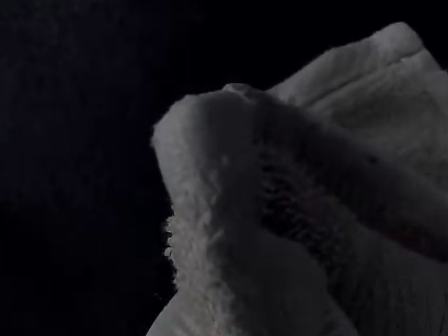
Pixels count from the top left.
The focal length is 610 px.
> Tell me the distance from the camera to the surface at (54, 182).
11.4 inches
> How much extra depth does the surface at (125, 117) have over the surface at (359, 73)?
2.3 inches
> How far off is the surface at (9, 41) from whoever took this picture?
13.5 inches
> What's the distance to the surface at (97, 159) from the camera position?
11.0 inches
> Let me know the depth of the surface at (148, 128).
10.5 inches
